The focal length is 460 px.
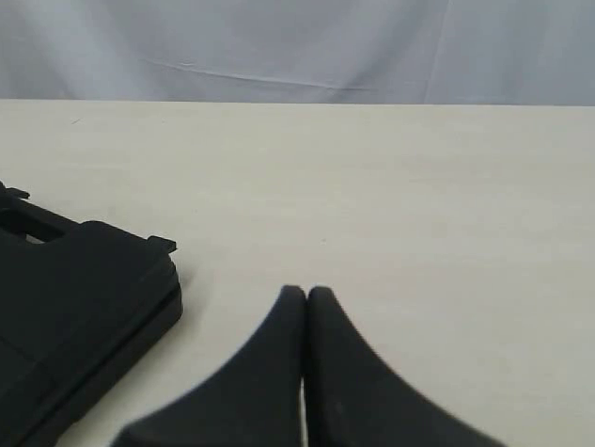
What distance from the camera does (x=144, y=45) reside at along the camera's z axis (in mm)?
975

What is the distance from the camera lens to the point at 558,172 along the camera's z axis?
0.485m

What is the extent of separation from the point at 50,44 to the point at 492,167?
936 millimetres

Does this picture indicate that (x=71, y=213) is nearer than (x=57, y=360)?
No

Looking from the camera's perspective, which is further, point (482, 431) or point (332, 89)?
point (332, 89)

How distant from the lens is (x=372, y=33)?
3.006ft

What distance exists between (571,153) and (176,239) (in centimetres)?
43.1

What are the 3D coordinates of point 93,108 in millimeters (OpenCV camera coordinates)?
(-292, -164, 660)

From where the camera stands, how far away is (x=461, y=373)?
303 mm

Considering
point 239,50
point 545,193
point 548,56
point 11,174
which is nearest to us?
point 545,193

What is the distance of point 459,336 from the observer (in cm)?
32.5

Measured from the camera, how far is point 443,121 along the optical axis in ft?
1.923

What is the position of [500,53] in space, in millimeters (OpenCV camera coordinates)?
(374, -314, 853)

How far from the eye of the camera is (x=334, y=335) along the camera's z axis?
91 mm

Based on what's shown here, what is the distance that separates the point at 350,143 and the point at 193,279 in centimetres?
26.7

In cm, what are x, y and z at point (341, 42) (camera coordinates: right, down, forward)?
(9.1, -37.1, 94.1)

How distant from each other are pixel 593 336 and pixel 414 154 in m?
0.262

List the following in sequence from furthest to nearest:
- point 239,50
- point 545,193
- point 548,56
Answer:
point 239,50 > point 548,56 > point 545,193

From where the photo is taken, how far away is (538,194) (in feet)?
1.496

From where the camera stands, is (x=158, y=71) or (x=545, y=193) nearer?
(x=545, y=193)

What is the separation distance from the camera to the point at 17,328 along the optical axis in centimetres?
27.2

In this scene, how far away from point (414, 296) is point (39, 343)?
250mm

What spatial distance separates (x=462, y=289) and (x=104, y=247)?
267mm
